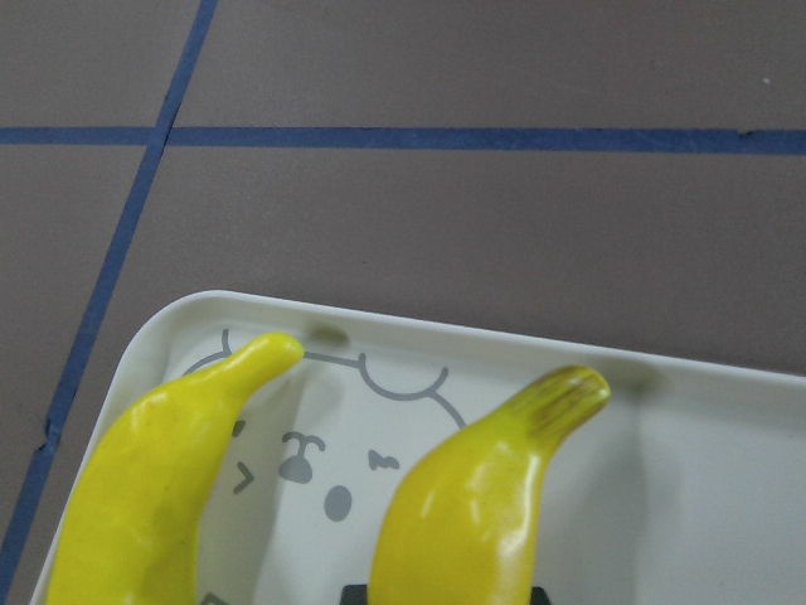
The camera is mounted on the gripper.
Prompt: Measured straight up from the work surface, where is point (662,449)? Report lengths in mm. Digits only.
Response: 0

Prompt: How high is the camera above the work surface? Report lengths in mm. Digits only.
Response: 186

